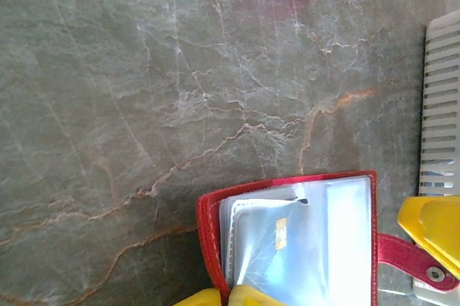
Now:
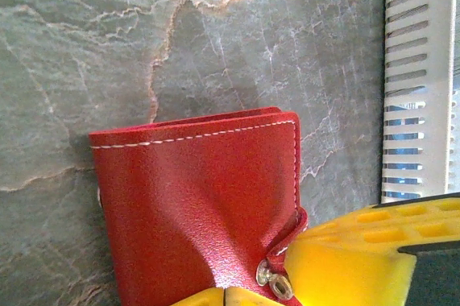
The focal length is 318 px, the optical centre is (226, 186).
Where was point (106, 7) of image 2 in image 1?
[288, 120]
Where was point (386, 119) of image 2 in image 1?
[421, 181]
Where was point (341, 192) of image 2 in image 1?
hidden
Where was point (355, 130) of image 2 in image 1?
[400, 188]
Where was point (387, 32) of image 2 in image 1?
[424, 116]
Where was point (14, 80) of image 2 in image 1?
[254, 161]
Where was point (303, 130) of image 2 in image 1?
[369, 188]
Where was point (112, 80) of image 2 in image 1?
[287, 159]
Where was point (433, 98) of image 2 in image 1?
[459, 169]
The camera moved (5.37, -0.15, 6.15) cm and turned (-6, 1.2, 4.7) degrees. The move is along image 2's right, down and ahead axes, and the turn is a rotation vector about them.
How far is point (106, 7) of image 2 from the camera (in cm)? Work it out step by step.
Same point in image 1: (288, 120)
Lens distortion: small
Without the rotation = (288, 120) rotated by (6, -1.2, -4.7) degrees = (276, 80)
Shift in x = 276 - 106 = 170 px
Pixels from centre = 276 - 226 = 50 px
Depth = (focal length * move right - pixels from centre * move ahead) / shift = (318 * 5.37 - 50 * 6.15) / 170 = (1707.66 - 307.5) / 170 = 1400.16 / 170 = 8.2 cm
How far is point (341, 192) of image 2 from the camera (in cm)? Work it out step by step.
Same point in image 1: hidden, so can't triangulate
Depth: about 18.2 cm
